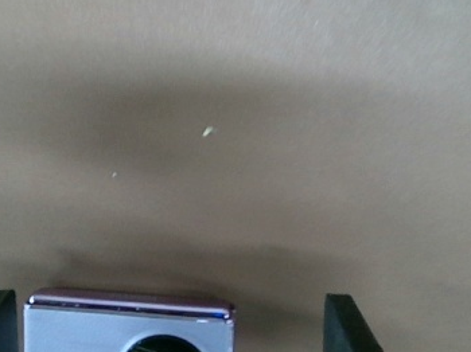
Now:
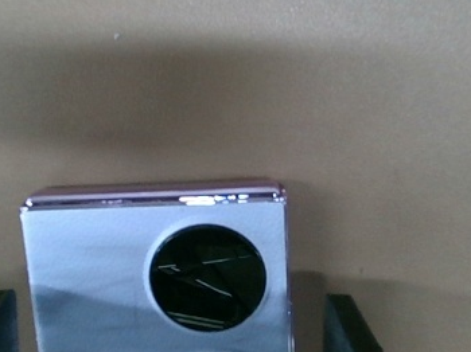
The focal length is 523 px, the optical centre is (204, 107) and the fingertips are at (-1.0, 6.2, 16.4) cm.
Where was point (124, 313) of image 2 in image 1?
out of view
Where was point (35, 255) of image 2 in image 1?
[33, 343]
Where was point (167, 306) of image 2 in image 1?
out of view
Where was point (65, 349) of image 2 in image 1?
out of view
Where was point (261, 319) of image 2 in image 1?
out of view
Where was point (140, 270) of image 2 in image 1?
out of view
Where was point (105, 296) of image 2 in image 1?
out of view
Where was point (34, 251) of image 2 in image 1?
[32, 340]
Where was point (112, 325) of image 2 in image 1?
out of view
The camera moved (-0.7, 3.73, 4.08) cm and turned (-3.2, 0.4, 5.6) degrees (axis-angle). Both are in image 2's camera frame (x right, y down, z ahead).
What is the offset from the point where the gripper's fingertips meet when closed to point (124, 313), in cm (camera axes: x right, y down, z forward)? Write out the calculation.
Match in image 1: out of view, so can't triangulate
Estimated depth ~ 14.7 cm
Right of the camera = (x - centre x) * depth / focal length = (124 - 204) * 14.7 / 523 = -2.2 cm
Down from the camera = (y - centre y) * depth / focal length = (313 - 107) * 14.7 / 523 = 5.8 cm
Offset = (right, down, depth) - fingertips = (-2.2, 5.8, 14.7) - (-1.0, 6.2, 16.4) = (-1.2, -0.4, -1.7) cm
Would the fingertips close on that exact spot? yes
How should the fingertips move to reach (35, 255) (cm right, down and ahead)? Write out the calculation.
Match in image 1: (33, 343)
Lens distortion: small
With the camera's turn undone = (33, 343) rotated by (3.2, -0.4, -5.6) degrees = (55, 324)
Shift in y = 324 - 255 = 69 px
Pixels from centre = 324 - 107 = 217 px
Depth = (focal length * move down - pixels from centre * move ahead) / shift = (523 * 3.73 - 217 * 4.08) / 69 = (1950.79 - 885.36) / 69 = 1065.43 / 69 = 15.4 cm
Right of the camera = (x - centre x) * depth / focal length = (35 - 204) * 15.4 / 523 = -5.0 cm
Down from the camera = (y - centre y) * depth / focal length = (255 - 107) * 15.4 / 523 = 4.4 cm
Offset = (right, down, depth) - fingertips = (-5.0, 4.4, 15.4) - (-1.0, 6.2, 16.4) = (-4.0, -1.8, -1.0) cm
Would the fingertips close on that exact spot? no
